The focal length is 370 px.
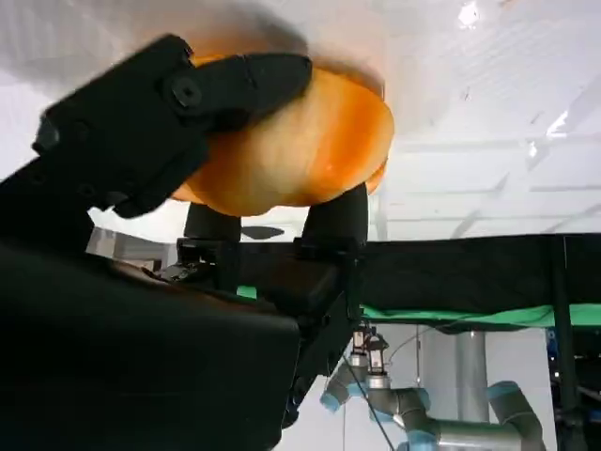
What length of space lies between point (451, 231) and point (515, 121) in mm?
278

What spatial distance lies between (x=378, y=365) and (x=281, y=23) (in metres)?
1.351

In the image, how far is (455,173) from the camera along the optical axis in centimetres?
24.3

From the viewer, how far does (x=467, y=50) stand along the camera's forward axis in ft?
0.404

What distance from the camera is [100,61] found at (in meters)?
0.137

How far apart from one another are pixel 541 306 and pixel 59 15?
819 millimetres

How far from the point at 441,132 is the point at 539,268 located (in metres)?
0.665

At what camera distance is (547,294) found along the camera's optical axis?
693mm

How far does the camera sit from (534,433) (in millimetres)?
1159

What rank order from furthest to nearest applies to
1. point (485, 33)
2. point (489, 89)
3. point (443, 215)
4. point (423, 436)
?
point (423, 436) > point (443, 215) > point (489, 89) > point (485, 33)

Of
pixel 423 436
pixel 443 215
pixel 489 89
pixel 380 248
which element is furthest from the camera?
pixel 423 436

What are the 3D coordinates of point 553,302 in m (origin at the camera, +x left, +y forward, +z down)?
(-0.473, 0.681, 0.136)

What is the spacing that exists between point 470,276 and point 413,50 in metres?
0.722

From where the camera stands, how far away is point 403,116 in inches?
6.71

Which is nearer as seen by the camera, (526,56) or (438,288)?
(526,56)

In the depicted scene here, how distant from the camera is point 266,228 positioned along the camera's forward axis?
47.8cm

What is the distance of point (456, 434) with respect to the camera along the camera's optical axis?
3.661ft

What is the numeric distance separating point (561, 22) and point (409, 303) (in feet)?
2.435

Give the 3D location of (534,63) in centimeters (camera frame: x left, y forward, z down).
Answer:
(-8.3, 12.9, -5.9)

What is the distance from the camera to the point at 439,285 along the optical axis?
78.0cm

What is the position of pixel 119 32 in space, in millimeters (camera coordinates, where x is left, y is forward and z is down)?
(60, 121, -66)

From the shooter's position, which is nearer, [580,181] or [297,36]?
[297,36]

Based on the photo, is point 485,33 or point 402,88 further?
point 402,88
